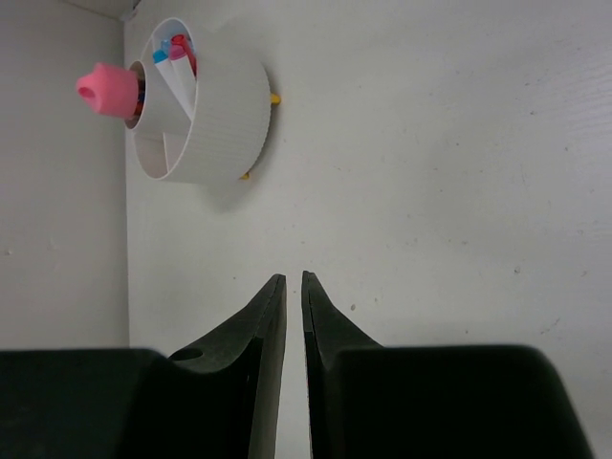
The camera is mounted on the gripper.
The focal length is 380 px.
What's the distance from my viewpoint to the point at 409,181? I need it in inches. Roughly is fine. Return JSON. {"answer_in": 11}
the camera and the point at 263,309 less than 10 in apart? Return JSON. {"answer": true}
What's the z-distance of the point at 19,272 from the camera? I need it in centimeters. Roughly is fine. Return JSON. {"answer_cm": 61}
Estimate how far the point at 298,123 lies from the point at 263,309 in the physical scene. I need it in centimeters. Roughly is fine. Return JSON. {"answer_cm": 28}
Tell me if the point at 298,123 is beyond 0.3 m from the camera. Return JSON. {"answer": true}
